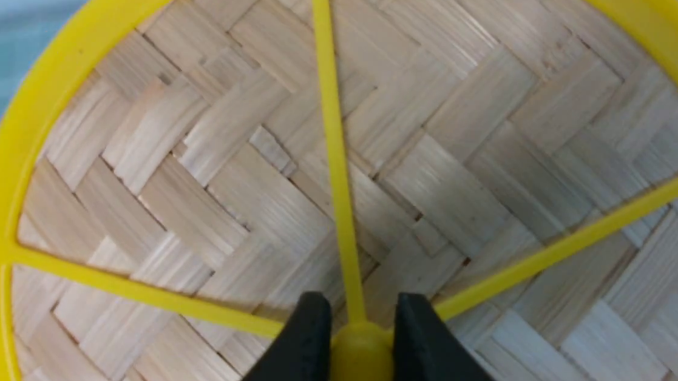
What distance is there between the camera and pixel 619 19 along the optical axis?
13.4 centimetres

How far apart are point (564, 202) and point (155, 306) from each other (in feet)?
0.339

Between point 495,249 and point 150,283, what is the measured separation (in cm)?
8.5

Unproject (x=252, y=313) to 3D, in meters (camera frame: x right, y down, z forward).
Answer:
(-0.021, 0.030, 0.134)

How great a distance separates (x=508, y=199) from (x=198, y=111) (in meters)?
0.079

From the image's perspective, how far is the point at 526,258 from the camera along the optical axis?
13.0cm

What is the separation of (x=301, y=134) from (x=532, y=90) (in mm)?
58

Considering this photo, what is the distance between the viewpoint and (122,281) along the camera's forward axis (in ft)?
0.459

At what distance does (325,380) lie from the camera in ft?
0.323

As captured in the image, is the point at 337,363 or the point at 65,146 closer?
the point at 337,363

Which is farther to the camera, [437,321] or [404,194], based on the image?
[404,194]

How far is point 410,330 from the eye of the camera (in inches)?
3.81

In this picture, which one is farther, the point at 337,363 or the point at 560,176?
the point at 560,176

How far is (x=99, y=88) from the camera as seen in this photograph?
14.5 centimetres

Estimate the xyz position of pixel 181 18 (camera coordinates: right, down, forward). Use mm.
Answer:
(-41, -45, 144)

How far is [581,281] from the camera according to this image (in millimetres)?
130

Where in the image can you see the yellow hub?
(360, 363)

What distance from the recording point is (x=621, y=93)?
13.3cm
